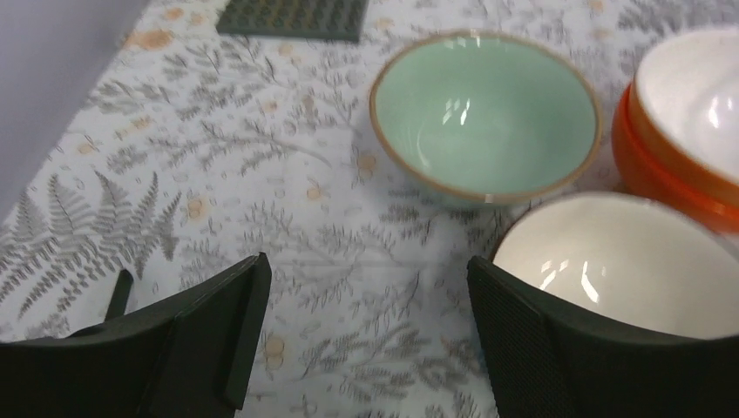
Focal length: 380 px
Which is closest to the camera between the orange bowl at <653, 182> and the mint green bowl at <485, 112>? The orange bowl sits closer.
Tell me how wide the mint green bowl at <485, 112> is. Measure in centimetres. Maybe 12 centimetres.
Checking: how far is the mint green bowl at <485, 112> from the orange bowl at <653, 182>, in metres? Looks like 0.10 metres.
